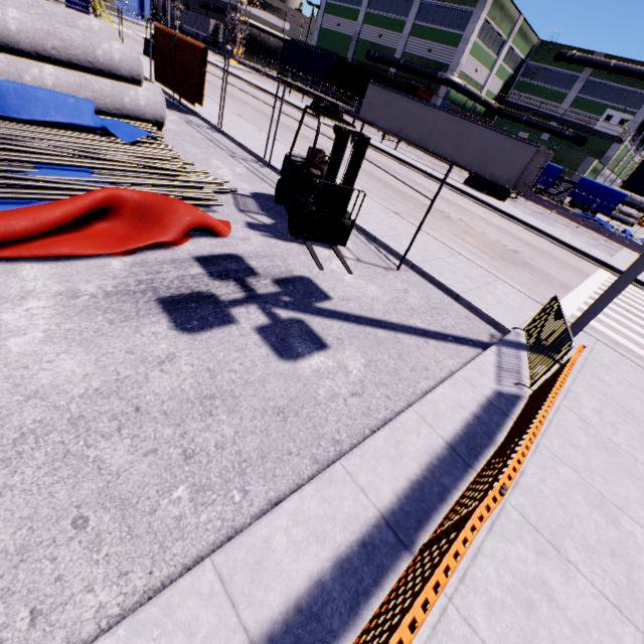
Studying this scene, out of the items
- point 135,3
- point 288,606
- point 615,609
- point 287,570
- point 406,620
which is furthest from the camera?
point 135,3

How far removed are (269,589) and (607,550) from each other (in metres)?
3.31

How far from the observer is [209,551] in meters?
2.27

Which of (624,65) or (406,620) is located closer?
(406,620)

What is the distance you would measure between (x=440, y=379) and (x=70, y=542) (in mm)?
4218

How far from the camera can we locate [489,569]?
2.64m

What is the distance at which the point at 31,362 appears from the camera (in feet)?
9.57

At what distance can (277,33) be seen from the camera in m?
64.6

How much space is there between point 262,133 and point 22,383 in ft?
45.3

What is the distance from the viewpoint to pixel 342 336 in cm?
468

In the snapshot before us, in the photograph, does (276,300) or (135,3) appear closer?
(276,300)

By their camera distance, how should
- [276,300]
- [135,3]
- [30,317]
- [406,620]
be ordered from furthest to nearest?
[135,3], [276,300], [30,317], [406,620]

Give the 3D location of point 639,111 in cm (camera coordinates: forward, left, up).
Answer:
(3725, -3673, 2439)

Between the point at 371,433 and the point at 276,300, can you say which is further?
the point at 276,300

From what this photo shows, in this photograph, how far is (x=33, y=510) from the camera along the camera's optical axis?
2.14 meters

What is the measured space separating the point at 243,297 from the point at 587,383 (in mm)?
6002

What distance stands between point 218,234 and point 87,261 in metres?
2.08

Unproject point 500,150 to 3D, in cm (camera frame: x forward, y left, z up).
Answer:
(2102, -1166, 1120)

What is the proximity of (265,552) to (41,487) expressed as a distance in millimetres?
1623

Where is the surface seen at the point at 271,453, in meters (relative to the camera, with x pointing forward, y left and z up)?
(2.97, 0.47, -1.21)

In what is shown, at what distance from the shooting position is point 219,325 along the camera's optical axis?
4.05 metres

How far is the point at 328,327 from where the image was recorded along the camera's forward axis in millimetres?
4742

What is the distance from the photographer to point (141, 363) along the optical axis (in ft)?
10.7
